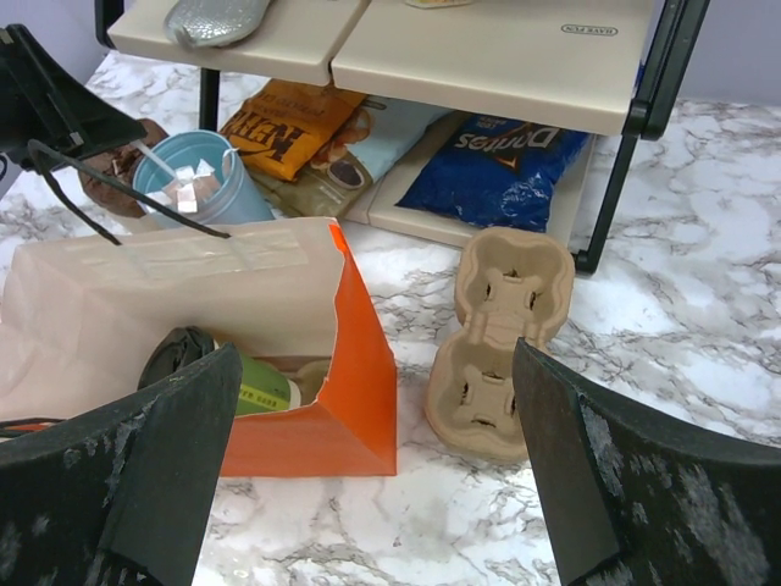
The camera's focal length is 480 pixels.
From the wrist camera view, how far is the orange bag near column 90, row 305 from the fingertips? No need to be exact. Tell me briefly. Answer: 30 cm in a straight line.
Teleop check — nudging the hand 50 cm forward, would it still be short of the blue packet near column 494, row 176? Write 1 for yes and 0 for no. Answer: 0
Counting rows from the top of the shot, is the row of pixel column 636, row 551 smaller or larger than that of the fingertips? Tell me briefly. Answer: The row number is larger for pixel column 636, row 551.
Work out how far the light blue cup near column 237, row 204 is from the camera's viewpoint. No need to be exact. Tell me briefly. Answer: Close to 47 cm.
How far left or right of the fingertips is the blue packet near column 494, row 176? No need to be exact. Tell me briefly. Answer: 11 cm to the right, roughly.
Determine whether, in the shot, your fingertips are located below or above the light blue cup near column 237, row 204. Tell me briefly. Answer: In the shot, the fingertips are below the light blue cup near column 237, row 204.
